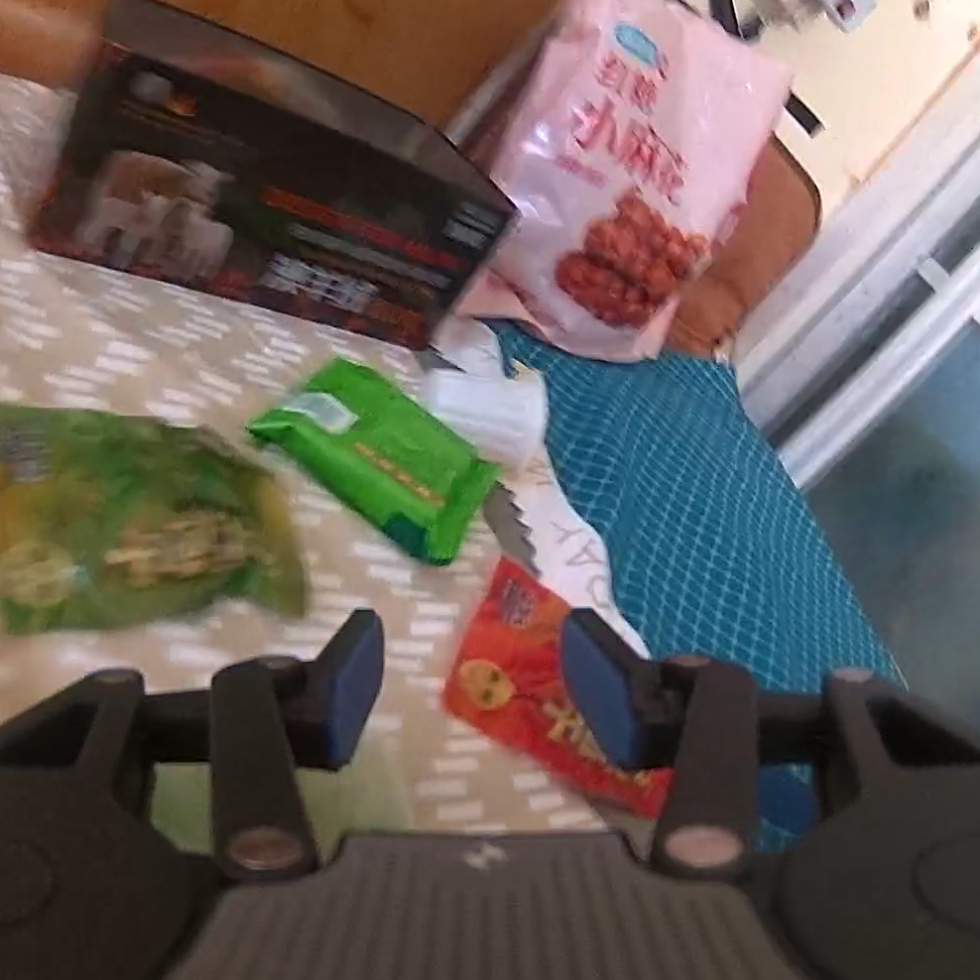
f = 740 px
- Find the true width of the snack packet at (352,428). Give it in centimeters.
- 7.5 centimeters
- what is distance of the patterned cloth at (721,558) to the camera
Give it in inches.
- 15.3 inches
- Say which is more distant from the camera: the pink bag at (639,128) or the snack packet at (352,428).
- The pink bag
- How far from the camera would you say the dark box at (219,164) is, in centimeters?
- 24.7 centimeters
